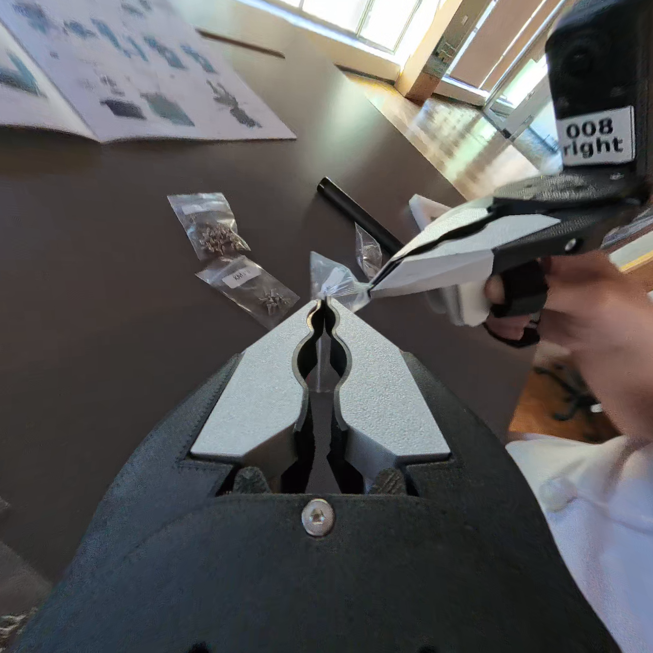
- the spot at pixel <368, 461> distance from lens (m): 0.069
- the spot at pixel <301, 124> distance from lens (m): 0.357
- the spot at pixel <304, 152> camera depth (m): 0.327
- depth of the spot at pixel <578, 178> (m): 0.169
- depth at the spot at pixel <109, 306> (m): 0.149
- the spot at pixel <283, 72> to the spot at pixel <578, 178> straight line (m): 0.445
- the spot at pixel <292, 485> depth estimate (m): 0.146
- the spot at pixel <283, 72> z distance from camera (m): 0.418
